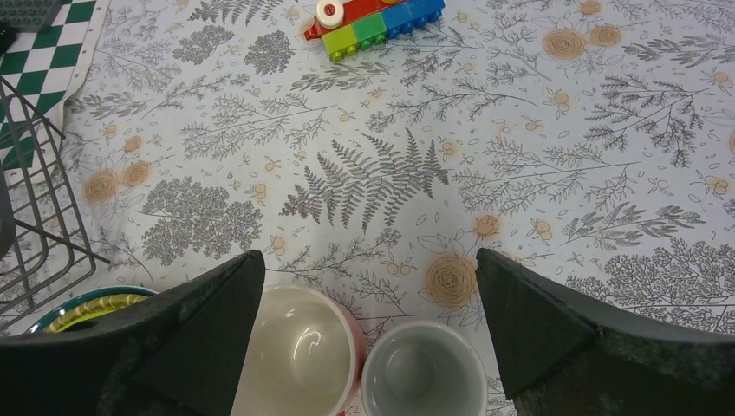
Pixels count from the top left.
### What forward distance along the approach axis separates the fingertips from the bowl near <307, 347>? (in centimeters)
2.8

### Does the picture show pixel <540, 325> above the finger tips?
no

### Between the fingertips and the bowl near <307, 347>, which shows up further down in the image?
the bowl near <307, 347>

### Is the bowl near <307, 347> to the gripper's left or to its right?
left

